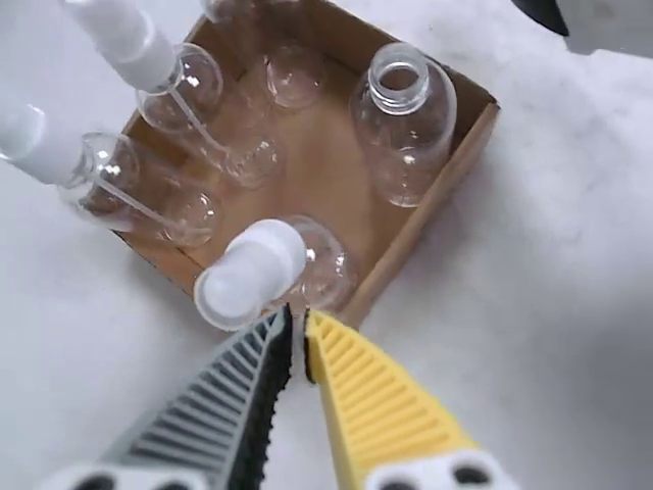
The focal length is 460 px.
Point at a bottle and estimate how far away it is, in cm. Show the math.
Pixel: (187, 97)
Opposite edges: (140, 112), (204, 50)
Span in pixels = sqrt((204 - 140)^2 + (112 - 50)^2) = 89 px
True span: about 3.7 cm
Depth = focal length * true span / span in pixels = 460 * 3.7 / 89 = 19.1 cm
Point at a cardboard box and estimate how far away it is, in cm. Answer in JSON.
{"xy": [322, 184], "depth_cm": 27.0}
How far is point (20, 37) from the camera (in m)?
0.342
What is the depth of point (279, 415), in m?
0.253
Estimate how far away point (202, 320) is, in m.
0.272
